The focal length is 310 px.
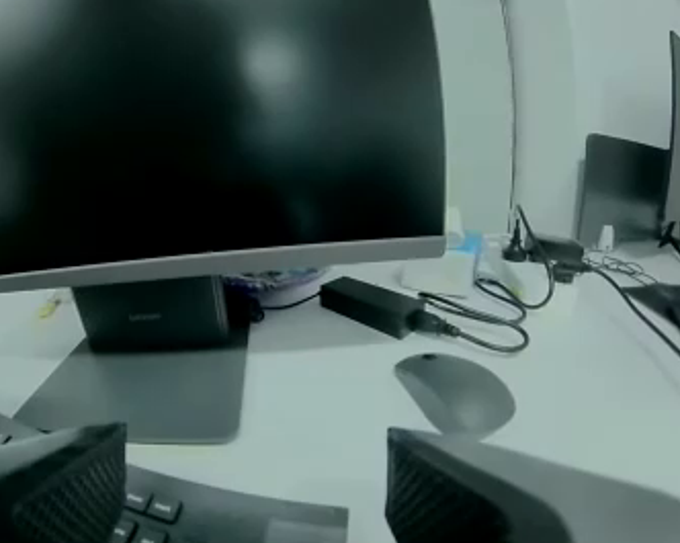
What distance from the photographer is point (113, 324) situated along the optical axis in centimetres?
27.2

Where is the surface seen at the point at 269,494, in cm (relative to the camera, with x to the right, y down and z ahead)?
(-3.7, 14.0, 16.6)

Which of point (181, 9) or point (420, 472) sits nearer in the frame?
point (420, 472)

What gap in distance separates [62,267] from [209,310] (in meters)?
0.147

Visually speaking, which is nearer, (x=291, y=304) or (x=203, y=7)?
(x=203, y=7)

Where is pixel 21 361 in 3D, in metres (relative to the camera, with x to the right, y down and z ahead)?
(-0.383, 0.116, 0.244)

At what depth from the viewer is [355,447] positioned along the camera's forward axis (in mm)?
209

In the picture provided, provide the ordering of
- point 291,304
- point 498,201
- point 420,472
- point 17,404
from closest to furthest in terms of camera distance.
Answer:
point 420,472 → point 17,404 → point 291,304 → point 498,201

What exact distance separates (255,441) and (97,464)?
0.168 meters

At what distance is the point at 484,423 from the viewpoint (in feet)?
0.696

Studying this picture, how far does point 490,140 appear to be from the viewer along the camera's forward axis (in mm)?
835

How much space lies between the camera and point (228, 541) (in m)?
0.118

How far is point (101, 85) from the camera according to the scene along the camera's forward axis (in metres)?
0.152

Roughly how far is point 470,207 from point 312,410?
0.809 m

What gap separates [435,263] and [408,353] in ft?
0.533

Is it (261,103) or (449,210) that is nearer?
(261,103)

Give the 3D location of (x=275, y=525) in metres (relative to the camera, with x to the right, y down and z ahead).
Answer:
(-0.025, 0.130, 0.130)

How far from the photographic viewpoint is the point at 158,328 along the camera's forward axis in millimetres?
285

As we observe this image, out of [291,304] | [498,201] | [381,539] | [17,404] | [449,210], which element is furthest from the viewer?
[498,201]

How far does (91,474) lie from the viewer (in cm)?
5.1

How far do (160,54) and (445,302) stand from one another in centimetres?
39.1

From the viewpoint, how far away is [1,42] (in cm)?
11.4

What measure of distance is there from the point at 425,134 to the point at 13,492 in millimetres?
260
